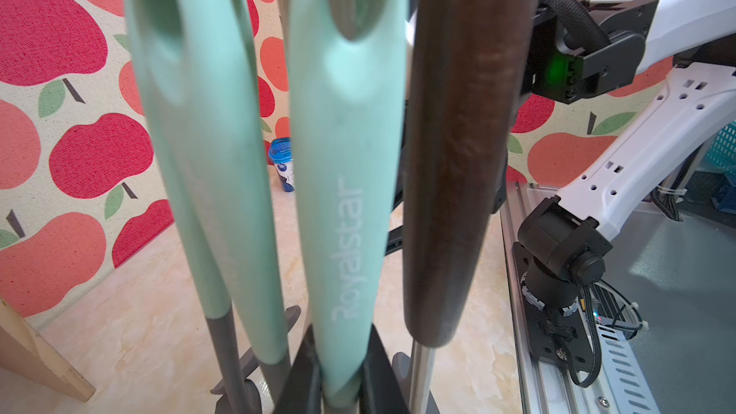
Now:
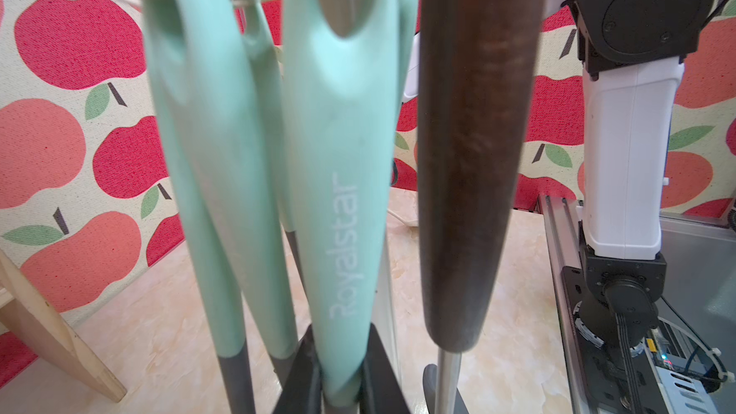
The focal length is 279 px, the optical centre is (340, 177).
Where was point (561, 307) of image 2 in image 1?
[511, 278]
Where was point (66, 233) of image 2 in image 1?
[21, 236]
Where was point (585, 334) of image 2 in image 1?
[529, 299]
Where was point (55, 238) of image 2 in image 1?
[9, 242]
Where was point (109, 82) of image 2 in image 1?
[65, 78]
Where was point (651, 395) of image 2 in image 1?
[581, 346]
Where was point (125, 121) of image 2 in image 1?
[83, 119]
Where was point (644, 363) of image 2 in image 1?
[577, 320]
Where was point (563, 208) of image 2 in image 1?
[516, 191]
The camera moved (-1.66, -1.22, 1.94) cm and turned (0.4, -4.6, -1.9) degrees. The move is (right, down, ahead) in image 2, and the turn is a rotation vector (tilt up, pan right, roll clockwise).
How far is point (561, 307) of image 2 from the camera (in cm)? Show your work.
In image 1: (511, 278)
Lens distortion: small, but non-square pixels can throw off triangulation
Estimated depth ≈ 41.1 cm
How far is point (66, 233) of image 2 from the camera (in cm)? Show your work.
In image 1: (21, 236)
Lens distortion: small
With the camera's turn undone = (21, 236) rotated by (-0.4, 4.6, 1.9) degrees = (66, 224)
Disparity in y = 224 - 233 = -9 px, too small to triangulate
Estimated depth ≈ 46.6 cm
